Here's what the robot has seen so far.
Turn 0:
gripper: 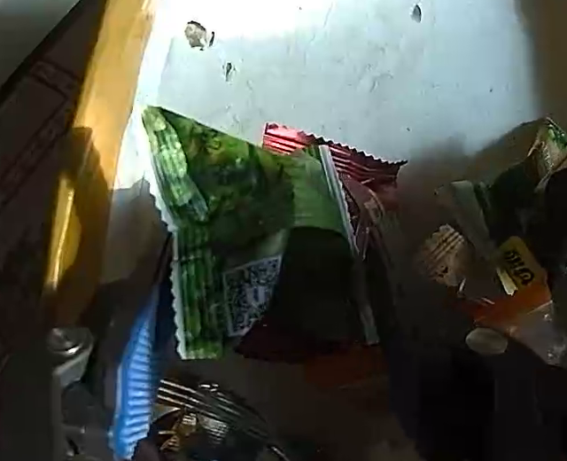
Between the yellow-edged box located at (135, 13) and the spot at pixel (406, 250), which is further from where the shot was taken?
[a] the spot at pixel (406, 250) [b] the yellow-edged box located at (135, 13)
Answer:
b
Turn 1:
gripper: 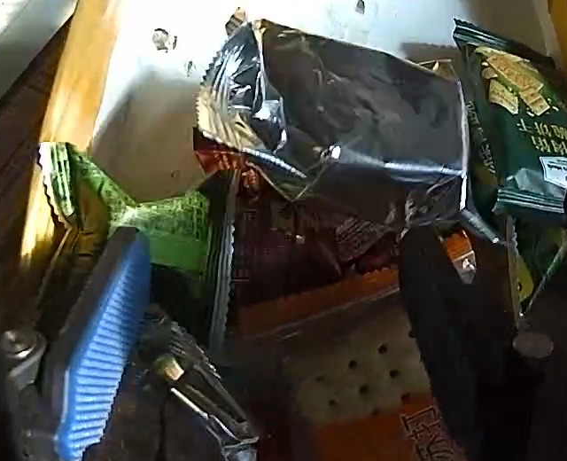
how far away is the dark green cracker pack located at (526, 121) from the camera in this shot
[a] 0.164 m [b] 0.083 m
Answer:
a
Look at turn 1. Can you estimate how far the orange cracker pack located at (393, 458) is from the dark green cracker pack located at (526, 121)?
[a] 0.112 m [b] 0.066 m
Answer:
a
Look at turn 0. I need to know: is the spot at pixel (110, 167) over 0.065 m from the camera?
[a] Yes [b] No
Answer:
a
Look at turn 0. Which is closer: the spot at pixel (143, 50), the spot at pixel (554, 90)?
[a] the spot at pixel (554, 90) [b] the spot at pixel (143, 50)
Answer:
b
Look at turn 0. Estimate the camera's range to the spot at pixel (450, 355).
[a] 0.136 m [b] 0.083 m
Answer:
b
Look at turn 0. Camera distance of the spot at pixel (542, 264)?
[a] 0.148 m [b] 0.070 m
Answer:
a
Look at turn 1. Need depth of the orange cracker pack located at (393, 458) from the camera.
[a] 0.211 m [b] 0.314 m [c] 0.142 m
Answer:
c
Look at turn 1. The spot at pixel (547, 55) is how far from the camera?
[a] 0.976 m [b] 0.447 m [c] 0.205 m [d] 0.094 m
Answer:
c
